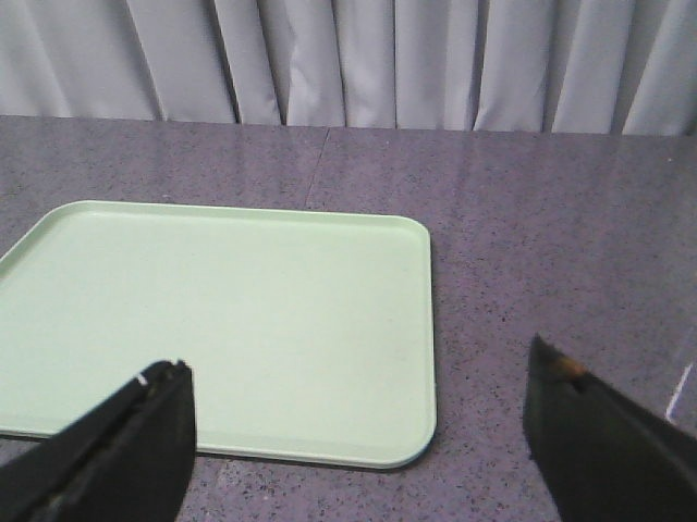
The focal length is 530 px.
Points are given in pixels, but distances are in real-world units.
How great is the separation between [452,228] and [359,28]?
0.30 metres

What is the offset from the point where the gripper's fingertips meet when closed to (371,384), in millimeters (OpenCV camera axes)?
(16, 62, 255)

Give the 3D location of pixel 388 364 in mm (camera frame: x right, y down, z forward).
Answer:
(31, 84, 385)

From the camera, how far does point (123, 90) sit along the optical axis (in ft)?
2.43

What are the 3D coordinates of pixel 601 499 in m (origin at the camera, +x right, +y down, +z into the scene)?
(0.040, 0.040, 0.085)

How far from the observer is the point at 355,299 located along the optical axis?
1.442 ft

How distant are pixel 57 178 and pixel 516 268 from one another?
0.51 m

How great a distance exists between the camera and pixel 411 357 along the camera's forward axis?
39.1cm

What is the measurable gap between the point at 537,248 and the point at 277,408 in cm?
28.6

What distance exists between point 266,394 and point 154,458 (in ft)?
0.91

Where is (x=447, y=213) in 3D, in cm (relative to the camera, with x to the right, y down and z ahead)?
(10.5, -3.6, 55.2)

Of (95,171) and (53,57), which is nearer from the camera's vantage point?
(95,171)

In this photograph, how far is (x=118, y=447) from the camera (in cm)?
8.4

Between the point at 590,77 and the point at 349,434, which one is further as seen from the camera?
the point at 590,77

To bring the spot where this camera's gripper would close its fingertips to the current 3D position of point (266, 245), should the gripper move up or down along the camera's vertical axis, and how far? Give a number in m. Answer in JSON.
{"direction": "up", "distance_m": 0.035}

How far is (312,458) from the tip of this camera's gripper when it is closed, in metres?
0.23

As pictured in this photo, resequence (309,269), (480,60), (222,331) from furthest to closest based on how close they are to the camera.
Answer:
1. (480,60)
2. (309,269)
3. (222,331)

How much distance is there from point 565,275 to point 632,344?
0.277ft

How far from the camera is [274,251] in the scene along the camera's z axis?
49.0 cm

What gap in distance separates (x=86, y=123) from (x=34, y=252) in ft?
1.02

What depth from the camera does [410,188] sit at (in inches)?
23.39

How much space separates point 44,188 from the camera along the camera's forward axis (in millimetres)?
601

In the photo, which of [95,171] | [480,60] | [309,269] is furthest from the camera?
[480,60]

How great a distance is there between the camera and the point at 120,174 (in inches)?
24.71

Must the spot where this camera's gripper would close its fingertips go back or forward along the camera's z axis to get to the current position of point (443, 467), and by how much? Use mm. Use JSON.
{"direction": "forward", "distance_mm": 209}

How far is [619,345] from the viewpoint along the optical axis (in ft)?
1.32

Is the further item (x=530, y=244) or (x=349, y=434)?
(x=530, y=244)
